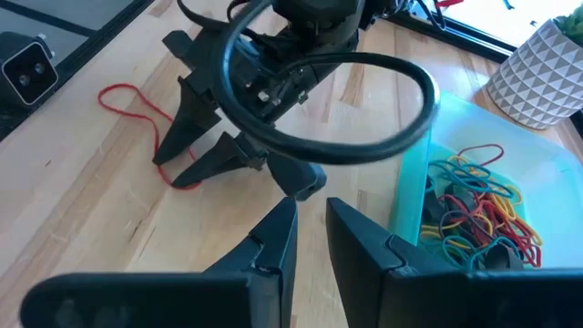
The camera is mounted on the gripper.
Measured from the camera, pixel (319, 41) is 0.218 m away.
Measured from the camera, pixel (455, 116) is 0.358 m away.
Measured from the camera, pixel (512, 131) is 0.351 m away.
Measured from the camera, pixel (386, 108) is 0.408 m away.
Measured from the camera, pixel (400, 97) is 0.434 m away.
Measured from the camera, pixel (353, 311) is 0.080 m away.
